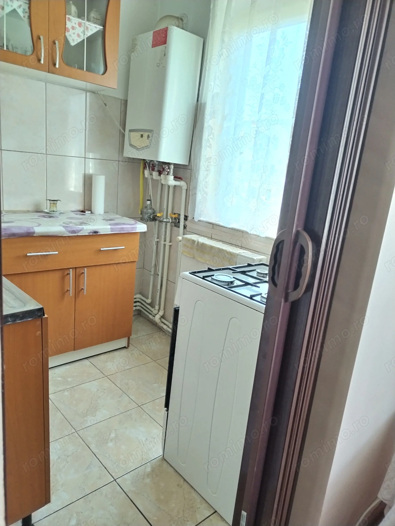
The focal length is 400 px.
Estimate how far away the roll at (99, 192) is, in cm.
262.7
